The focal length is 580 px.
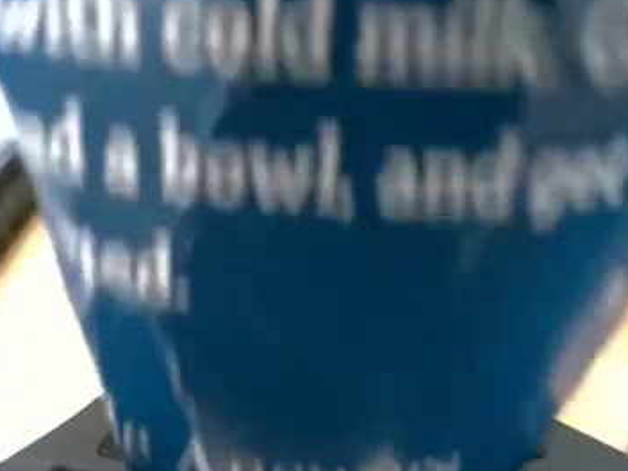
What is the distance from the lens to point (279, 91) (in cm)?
4.8

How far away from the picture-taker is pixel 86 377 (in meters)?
0.200

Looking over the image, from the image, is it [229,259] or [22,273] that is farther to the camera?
[22,273]

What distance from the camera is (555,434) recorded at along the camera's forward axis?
0.223 feet

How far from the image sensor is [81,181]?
52mm

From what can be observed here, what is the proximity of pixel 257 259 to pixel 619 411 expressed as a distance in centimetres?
22.1

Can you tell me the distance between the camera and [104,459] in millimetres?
56

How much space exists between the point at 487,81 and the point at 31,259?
229 millimetres

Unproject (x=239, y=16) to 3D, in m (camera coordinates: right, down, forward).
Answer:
(-0.006, -0.017, 0.045)

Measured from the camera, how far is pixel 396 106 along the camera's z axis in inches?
1.93

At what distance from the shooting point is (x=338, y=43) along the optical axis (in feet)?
0.153

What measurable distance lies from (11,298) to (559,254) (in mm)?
217

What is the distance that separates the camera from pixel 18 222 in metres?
0.240

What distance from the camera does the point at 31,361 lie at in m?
0.200

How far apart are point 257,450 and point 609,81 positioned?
0.047 m

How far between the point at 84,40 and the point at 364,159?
0.084 ft

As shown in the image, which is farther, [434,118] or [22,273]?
[22,273]

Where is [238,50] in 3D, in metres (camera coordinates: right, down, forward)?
(-0.006, -0.015, 0.046)

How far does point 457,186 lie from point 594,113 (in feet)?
0.041

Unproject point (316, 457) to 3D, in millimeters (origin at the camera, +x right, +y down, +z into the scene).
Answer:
(0, 24, 62)
